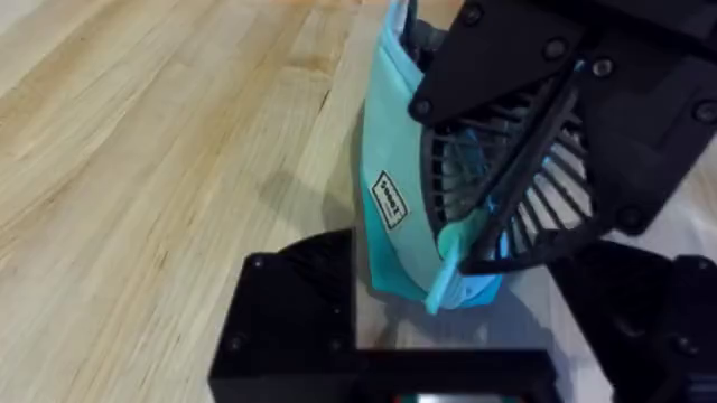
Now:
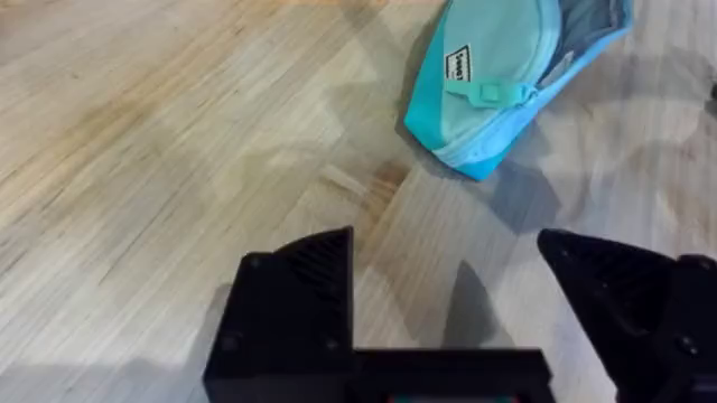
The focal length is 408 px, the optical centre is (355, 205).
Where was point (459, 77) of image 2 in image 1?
[406, 213]
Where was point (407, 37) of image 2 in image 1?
[341, 163]
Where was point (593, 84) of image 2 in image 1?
hidden
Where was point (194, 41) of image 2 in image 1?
[118, 302]
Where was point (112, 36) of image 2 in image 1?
[30, 347]
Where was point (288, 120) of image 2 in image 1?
hidden
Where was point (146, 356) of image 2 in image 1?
out of view
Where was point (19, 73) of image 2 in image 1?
out of view
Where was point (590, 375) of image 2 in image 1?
out of view
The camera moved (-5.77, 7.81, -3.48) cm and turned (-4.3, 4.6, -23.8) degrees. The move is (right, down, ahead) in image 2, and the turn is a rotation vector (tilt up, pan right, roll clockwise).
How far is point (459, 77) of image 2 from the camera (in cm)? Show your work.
Match in image 1: (406, 213)
Lens distortion: small
Corrected for the turn = (406, 213) rotated by (4.3, -4.6, 23.8) degrees = (373, 196)
Shift in y = 196 - 77 = 119 px
Pixels from centre = 196 - 205 = -9 px
Depth = (focal length * move down - pixels from centre * move ahead) / shift = (408 * 7.81 - (-9) * (-3.48)) / 119 = (3186.48 - 31.32) / 119 = 3155.16 / 119 = 26.5 cm
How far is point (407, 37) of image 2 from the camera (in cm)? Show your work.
Match in image 1: (341, 163)
Lens distortion: small
Corrected for the turn = (341, 163) rotated by (4.3, -4.6, 23.8) degrees = (333, 123)
Shift in y = 123 - 37 = 86 px
Pixels from centre = 123 - 205 = -82 px
Depth = (focal length * move down - pixels from centre * move ahead) / shift = (408 * 7.81 - (-82) * (-3.48)) / 86 = (3186.48 - 285.36) / 86 = 2901.12 / 86 = 33.7 cm
